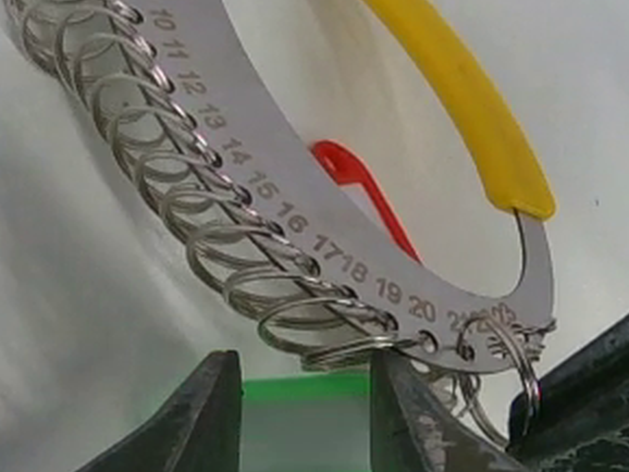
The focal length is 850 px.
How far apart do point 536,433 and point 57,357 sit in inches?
3.22

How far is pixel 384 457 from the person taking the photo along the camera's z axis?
11.4 cm

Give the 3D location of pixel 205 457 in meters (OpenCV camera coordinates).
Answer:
(-0.013, 0.026, 0.099)

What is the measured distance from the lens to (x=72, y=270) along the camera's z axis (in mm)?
154

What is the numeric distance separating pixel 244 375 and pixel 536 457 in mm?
65

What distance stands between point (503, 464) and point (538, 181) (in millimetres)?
98

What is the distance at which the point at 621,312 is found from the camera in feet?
0.851

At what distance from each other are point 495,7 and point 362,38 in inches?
2.39

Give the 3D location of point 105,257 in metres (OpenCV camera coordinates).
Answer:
(-0.039, 0.004, 0.159)

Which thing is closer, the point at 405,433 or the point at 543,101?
the point at 405,433

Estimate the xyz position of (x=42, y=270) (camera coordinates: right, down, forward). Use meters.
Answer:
(-0.048, 0.006, 0.151)

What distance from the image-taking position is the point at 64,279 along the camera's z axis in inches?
6.00

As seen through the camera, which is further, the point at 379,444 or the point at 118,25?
the point at 118,25

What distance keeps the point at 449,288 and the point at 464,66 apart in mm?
62

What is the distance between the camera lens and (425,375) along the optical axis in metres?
0.144

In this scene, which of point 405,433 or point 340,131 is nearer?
point 405,433

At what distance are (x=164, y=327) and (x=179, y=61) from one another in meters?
0.050

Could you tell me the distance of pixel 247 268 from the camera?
140 millimetres

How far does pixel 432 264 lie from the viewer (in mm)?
213

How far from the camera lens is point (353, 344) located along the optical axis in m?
0.140

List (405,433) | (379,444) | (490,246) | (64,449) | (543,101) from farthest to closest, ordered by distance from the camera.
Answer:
(543,101) > (490,246) > (64,449) > (379,444) > (405,433)

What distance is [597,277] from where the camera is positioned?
25.5 centimetres

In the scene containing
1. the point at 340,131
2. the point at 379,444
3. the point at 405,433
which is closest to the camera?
the point at 405,433
